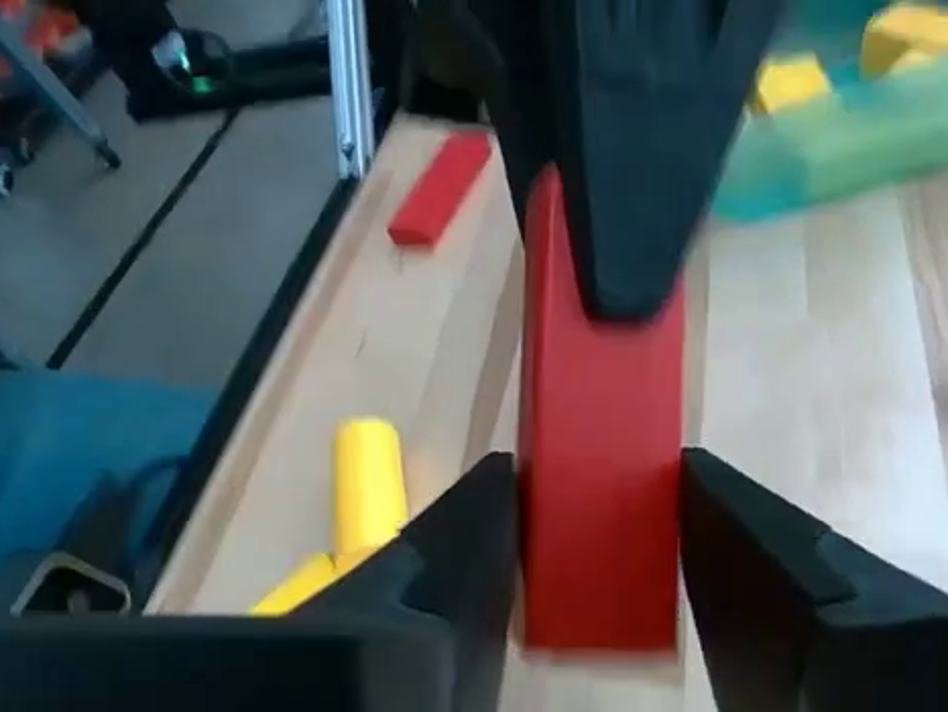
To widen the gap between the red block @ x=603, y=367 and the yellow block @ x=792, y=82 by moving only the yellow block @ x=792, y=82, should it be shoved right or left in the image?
Right.
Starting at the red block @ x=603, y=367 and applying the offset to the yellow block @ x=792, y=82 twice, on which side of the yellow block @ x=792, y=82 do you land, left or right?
Right.
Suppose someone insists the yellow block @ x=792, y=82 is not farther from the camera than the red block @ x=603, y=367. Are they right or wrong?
Wrong.
